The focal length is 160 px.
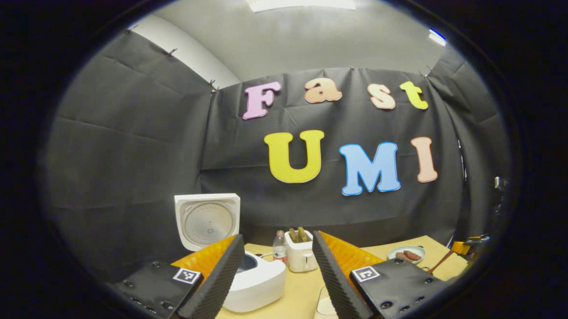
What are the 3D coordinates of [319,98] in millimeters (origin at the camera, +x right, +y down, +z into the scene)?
(242, -468, 963)

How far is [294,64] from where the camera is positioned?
7.331ft

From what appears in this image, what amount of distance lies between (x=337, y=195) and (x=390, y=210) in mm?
362

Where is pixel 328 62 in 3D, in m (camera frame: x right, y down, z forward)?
(0.750, -1.834, 2.023)

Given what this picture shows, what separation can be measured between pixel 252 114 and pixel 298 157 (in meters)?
0.507

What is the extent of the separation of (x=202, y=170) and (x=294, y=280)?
1.027 m

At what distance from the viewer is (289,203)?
87.6cm

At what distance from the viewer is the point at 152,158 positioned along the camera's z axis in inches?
26.16

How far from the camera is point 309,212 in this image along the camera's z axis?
0.840m

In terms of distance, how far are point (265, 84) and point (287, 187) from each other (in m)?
0.927

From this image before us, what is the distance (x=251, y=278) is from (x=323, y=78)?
1.315 metres

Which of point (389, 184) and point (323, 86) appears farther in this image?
point (323, 86)

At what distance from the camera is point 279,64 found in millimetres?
2279

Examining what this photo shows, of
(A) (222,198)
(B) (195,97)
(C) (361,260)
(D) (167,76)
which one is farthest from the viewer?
(B) (195,97)

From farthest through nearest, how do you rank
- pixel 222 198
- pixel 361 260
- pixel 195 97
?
pixel 195 97 > pixel 222 198 > pixel 361 260

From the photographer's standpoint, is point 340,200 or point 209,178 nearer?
point 340,200

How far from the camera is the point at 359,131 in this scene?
0.869m

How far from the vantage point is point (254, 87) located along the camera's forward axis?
114.6 cm

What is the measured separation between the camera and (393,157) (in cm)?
77.9

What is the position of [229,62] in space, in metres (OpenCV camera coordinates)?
(-0.988, -2.071, 2.223)

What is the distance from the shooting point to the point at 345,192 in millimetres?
818

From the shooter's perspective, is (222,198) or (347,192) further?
(347,192)

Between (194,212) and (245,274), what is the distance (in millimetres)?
303
